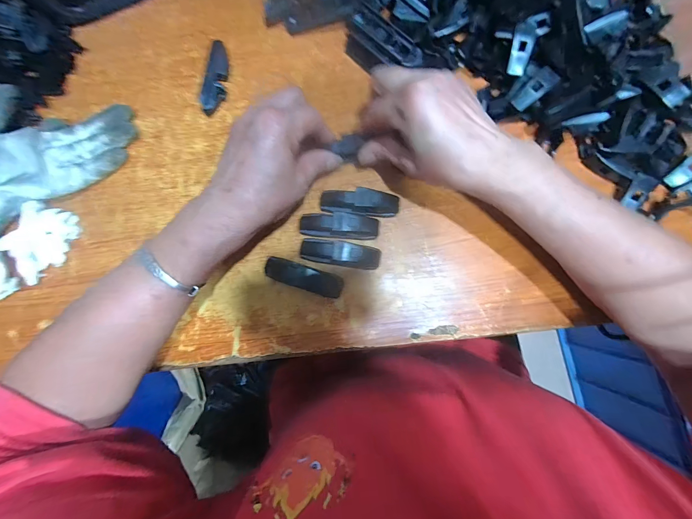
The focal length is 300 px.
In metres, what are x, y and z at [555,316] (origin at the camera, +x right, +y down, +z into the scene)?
(0.189, 0.051, 0.270)

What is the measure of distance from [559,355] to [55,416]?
102.0 centimetres

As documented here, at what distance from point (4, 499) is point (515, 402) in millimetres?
312

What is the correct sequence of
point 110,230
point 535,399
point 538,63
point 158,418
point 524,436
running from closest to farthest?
point 524,436
point 535,399
point 538,63
point 110,230
point 158,418

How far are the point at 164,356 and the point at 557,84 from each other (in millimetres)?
430

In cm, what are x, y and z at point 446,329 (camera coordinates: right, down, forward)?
(9.2, 6.4, 27.3)

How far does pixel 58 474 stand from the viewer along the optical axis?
0.549 feet

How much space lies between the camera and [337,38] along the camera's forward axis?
311mm

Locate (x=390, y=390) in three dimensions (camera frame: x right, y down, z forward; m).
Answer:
(0.038, 0.112, 0.256)

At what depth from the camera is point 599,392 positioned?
761 mm

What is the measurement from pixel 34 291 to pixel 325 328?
0.283 metres

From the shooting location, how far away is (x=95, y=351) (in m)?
0.197

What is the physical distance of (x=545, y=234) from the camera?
21.6cm

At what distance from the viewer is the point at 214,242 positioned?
0.706ft

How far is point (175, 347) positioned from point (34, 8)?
37.4 cm

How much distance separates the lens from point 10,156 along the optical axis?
0.949 feet

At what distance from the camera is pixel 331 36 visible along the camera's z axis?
312 millimetres

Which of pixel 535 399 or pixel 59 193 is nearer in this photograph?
pixel 535 399

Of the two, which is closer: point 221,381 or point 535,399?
point 535,399

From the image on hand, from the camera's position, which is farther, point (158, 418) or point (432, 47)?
point (158, 418)

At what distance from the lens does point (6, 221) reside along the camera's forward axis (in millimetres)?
287

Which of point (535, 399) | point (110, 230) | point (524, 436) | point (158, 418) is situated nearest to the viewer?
point (524, 436)

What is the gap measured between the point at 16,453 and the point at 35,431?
0.040 feet
